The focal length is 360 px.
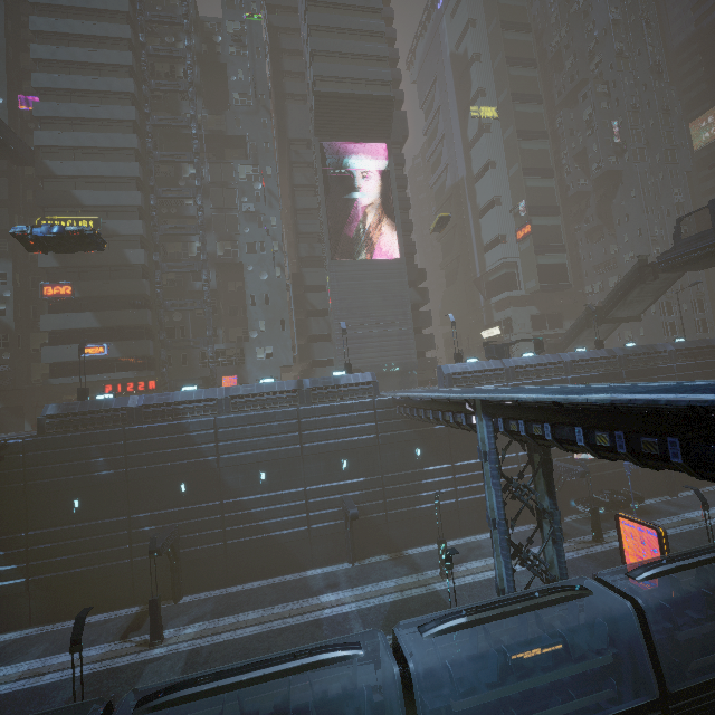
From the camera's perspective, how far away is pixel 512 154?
180ft

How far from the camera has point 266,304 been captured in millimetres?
40125

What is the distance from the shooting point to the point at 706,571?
14430mm

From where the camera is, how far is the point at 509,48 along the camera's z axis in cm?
5547

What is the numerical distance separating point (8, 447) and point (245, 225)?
28764mm

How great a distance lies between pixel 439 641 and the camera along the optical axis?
56.1 ft

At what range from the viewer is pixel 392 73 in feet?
157

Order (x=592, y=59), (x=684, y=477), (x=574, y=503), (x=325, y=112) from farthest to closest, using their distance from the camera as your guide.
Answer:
(x=592, y=59), (x=325, y=112), (x=684, y=477), (x=574, y=503)

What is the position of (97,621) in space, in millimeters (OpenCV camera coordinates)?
(-16495, 16779, 22703)

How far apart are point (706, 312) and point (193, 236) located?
239 ft

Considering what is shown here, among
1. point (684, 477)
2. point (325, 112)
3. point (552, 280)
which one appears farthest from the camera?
point (552, 280)

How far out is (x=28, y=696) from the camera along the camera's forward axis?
17.2 metres

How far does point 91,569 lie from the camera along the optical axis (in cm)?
2358

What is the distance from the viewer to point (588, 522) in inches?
1155

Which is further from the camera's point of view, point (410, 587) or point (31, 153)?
point (31, 153)

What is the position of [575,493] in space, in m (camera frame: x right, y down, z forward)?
(19.17, 11.91, 31.38)

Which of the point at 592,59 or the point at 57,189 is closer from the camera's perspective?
the point at 57,189

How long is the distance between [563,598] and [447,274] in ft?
221

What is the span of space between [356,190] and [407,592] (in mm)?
58193

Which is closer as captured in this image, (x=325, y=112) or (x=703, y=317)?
(x=325, y=112)

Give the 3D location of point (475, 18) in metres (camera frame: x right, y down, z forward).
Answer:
(19.10, -54.95, 57.94)

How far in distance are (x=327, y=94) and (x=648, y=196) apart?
1969 inches

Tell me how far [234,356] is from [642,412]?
37.3m
